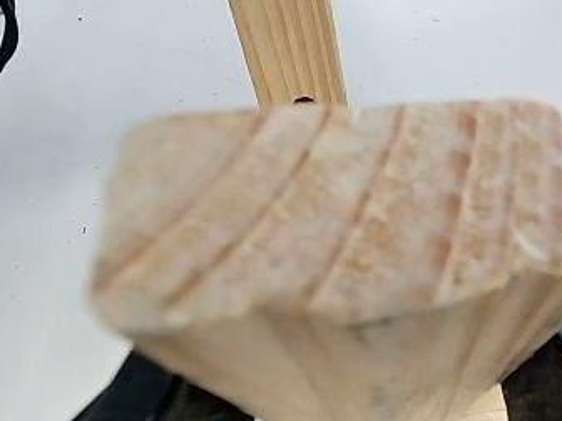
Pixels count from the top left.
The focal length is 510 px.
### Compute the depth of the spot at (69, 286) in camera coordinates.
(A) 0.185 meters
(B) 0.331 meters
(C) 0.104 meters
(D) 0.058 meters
(B) 0.331 meters

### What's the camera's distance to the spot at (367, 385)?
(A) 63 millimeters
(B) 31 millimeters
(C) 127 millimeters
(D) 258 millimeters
(A) 63 millimeters

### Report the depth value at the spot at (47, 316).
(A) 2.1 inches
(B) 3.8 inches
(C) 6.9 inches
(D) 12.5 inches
(D) 12.5 inches

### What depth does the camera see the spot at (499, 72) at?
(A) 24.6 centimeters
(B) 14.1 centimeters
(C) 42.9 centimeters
(C) 42.9 centimeters

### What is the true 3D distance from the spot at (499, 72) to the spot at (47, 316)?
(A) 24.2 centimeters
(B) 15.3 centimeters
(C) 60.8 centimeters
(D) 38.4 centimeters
(D) 38.4 centimeters

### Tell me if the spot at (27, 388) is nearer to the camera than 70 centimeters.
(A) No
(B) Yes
(B) Yes

